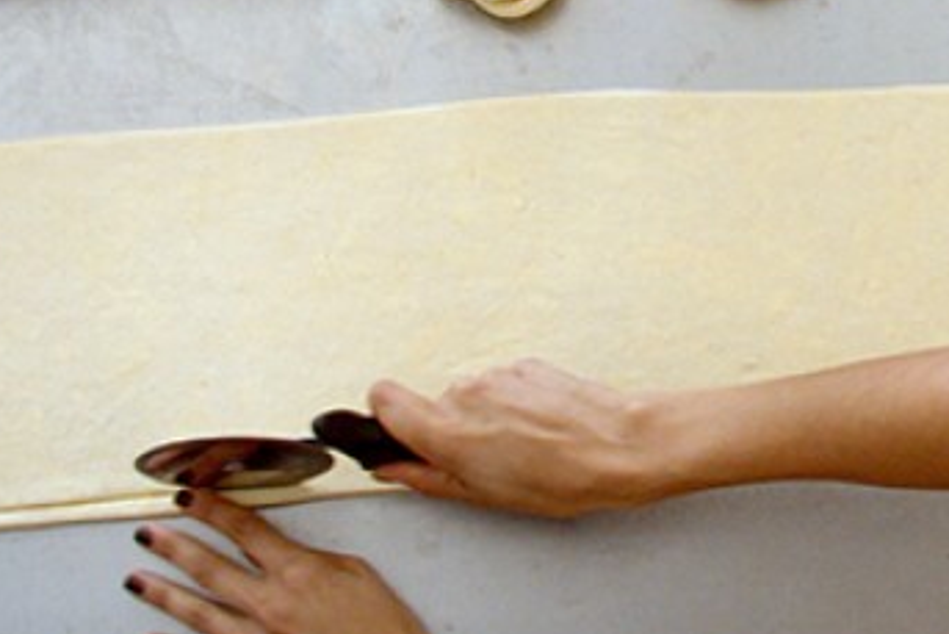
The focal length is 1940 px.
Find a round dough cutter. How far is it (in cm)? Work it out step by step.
Pixel: (272, 455)
Opposite edges: (139, 469), (399, 441)
Size in pixels = √((399 - 139)² + (469 - 441)²) = 262 px
Actual size ≈ 12.2 cm
Depth = focal length × actual size / size in pixels = 1940 × 12.2 / 262 = 90.3 cm
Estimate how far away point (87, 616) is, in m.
0.930
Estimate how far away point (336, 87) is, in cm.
100.1
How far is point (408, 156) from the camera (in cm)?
98.5
